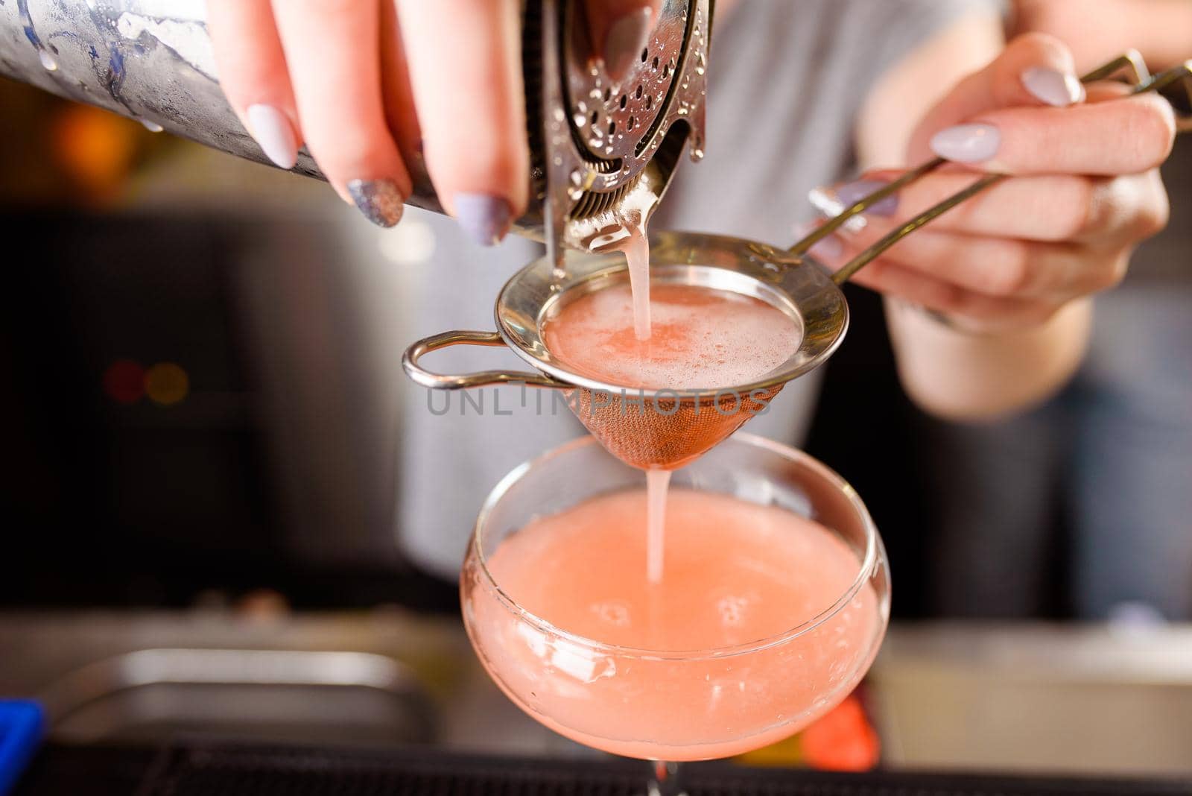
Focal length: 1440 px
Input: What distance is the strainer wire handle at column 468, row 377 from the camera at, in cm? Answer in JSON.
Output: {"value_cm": 29.1}
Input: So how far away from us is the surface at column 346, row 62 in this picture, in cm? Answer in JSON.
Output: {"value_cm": 26.0}
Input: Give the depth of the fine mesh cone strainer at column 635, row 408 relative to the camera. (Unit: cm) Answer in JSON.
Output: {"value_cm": 31.2}
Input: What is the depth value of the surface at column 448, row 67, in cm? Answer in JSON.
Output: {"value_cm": 25.0}
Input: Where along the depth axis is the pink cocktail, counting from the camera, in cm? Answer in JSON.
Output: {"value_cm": 34.0}
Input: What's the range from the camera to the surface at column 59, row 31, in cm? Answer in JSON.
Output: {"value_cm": 29.9}
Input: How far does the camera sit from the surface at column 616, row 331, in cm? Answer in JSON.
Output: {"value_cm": 33.0}
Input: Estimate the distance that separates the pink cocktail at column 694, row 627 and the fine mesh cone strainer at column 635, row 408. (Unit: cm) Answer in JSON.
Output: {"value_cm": 6.1}
